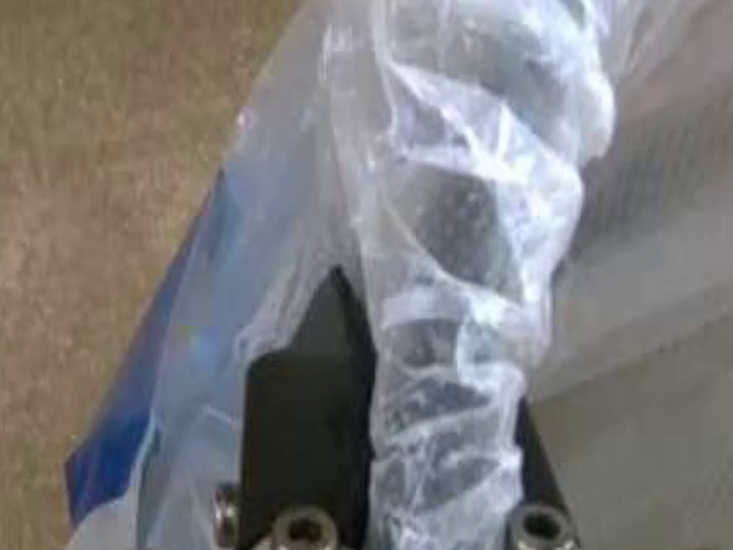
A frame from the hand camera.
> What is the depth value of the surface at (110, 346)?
455 millimetres
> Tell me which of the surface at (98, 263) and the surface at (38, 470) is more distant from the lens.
the surface at (98, 263)
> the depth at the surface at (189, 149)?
531 millimetres
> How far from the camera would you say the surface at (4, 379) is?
428 millimetres
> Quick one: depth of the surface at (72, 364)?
443 millimetres
